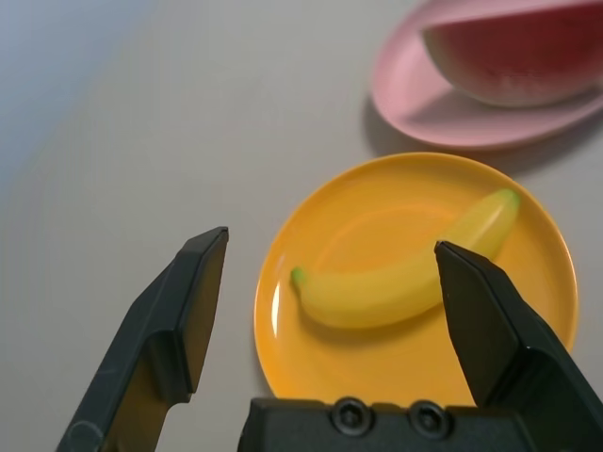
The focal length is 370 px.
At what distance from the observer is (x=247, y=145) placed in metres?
0.39

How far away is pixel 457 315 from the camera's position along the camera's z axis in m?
0.11

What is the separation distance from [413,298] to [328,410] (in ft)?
0.57

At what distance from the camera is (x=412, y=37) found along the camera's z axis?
12.69 inches

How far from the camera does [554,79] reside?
230 millimetres

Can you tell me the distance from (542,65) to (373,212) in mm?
138

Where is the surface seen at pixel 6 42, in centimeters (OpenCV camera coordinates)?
(-45.4, -28.6, 56.8)

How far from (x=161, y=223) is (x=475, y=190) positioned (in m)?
0.31

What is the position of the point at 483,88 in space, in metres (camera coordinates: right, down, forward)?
(0.125, -0.096, 0.253)

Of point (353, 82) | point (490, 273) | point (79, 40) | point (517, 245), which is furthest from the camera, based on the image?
point (79, 40)

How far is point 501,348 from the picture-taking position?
83 millimetres

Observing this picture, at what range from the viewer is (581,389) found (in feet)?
0.22

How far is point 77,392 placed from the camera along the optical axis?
13.43 inches

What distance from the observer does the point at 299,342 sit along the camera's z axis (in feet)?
0.82

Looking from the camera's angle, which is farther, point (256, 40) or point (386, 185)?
point (256, 40)

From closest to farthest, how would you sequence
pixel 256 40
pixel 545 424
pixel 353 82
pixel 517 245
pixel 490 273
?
pixel 545 424 < pixel 490 273 < pixel 517 245 < pixel 353 82 < pixel 256 40

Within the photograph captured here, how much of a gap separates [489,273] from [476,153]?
0.600 ft

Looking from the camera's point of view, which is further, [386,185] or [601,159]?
[386,185]

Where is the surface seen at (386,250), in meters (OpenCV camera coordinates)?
(0.057, 0.015, 0.250)

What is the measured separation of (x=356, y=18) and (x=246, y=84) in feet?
0.47

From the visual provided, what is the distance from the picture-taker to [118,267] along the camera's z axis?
40.2 cm

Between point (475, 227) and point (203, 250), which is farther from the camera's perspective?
point (475, 227)

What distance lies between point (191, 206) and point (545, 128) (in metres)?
0.31
